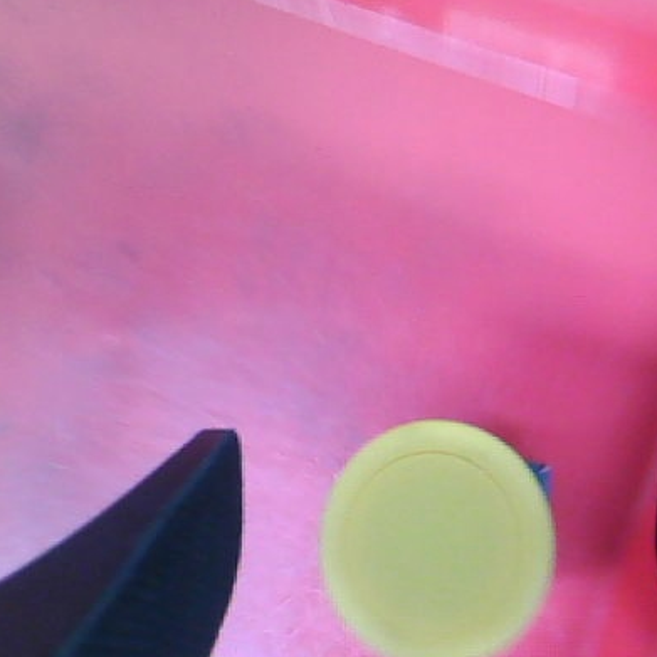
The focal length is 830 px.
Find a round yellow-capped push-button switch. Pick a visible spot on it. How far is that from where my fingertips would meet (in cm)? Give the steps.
Where the fingertips would meet: pixel (450, 487), depth ≈ 12.0 cm
Round yellow-capped push-button switch: pixel (439, 546), depth ≈ 14.0 cm
Ahead = object depth - fingertip depth = 14.0 - 12.0 = 2.0 cm
Right of the fingertips ≈ -0.2 cm
Down from the fingertips ≈ 1.5 cm
Straight-line distance = √(ahead² + right² + down²) = √(2.0² + (-0.2)² + 1.5²) = 2.5 cm
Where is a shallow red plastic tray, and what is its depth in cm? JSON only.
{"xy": [308, 180], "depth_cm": 24.2}
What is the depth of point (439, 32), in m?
0.242
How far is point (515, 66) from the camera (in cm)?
24.0
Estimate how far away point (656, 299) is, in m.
0.223
